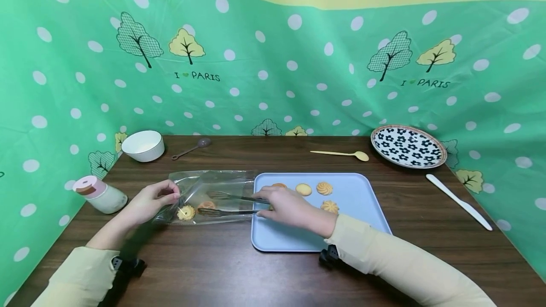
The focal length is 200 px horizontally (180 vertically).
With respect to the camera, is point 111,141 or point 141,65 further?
point 111,141

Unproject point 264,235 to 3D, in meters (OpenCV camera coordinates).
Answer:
(-0.003, 0.199, 0.437)

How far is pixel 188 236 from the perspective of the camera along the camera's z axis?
0.45m

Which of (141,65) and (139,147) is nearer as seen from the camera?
(141,65)

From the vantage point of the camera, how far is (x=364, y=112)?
58.0 cm

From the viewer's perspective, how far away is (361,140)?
0.68 meters

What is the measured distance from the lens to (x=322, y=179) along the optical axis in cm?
54.1

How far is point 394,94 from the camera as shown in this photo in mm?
568

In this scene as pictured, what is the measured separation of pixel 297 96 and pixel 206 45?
0.26 m

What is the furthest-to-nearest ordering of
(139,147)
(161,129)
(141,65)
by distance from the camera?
1. (161,129)
2. (139,147)
3. (141,65)

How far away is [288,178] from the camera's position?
1.804 ft

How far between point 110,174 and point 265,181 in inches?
18.03

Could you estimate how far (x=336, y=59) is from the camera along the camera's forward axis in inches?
17.20

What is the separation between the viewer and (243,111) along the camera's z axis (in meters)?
0.61

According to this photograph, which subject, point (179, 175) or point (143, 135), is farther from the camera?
point (143, 135)

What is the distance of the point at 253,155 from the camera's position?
62.1 centimetres

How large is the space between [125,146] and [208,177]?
28.5 centimetres

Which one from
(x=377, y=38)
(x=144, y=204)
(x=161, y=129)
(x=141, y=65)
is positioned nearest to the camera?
(x=144, y=204)

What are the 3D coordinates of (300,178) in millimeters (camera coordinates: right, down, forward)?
(96, 76, 547)

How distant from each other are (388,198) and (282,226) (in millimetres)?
288

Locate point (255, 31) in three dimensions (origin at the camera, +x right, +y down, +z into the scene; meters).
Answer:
(-0.022, -0.292, 0.428)

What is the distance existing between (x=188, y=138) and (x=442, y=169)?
31.31 inches

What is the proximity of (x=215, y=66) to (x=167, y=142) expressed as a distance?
34.1cm
